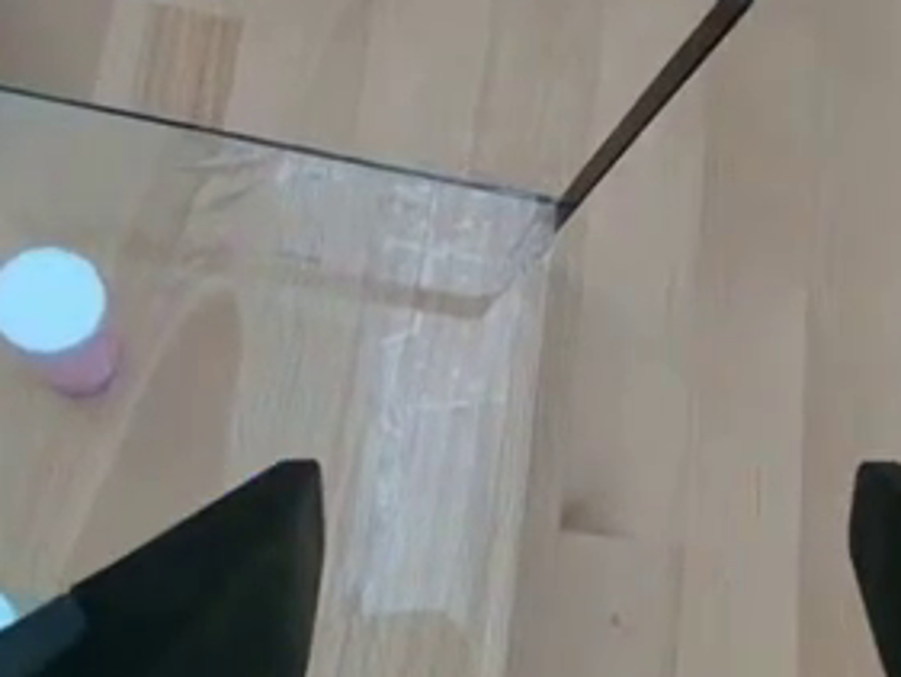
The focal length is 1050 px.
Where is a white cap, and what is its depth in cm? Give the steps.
Pixel: (49, 299)
Endpoints: (46, 248), (46, 351)
Size in pixels = 351 - 248 = 103 px
Real size ≈ 2.5 cm
Depth = focal length * real size / size in pixels = 1050 * 2.5 / 103 = 25.5 cm
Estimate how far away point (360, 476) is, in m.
0.318
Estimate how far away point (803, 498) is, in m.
0.398
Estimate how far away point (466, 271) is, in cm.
34.2
